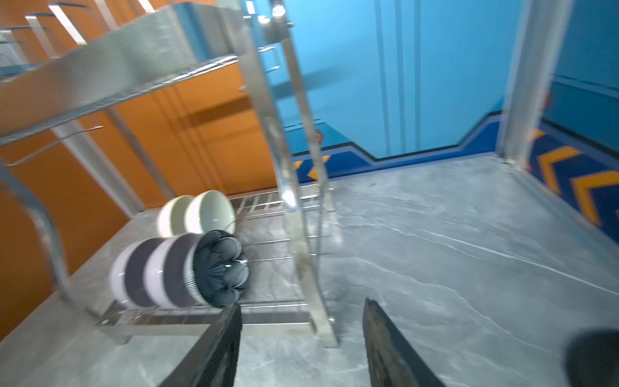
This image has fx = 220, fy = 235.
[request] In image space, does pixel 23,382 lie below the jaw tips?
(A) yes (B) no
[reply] (A)
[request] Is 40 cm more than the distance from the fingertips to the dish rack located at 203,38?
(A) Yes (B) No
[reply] (A)
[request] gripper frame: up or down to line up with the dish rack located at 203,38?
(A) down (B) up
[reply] (B)
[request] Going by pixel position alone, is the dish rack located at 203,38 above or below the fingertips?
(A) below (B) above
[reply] (B)
